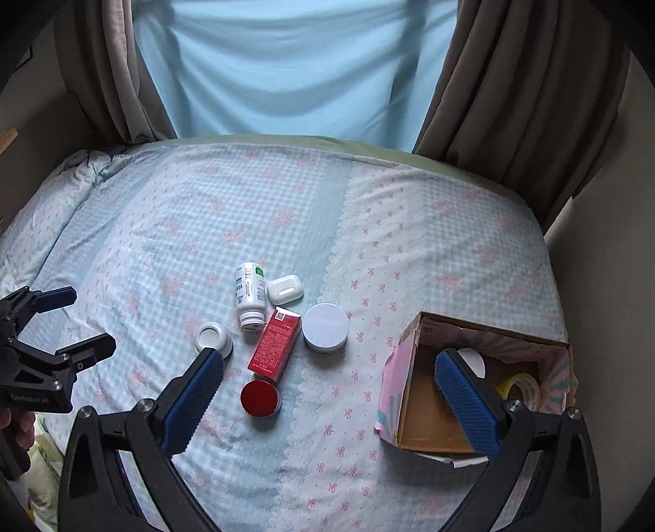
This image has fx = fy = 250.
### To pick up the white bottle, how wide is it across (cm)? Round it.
5 centimeters

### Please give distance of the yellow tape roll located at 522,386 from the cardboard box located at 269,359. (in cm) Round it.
44 centimeters

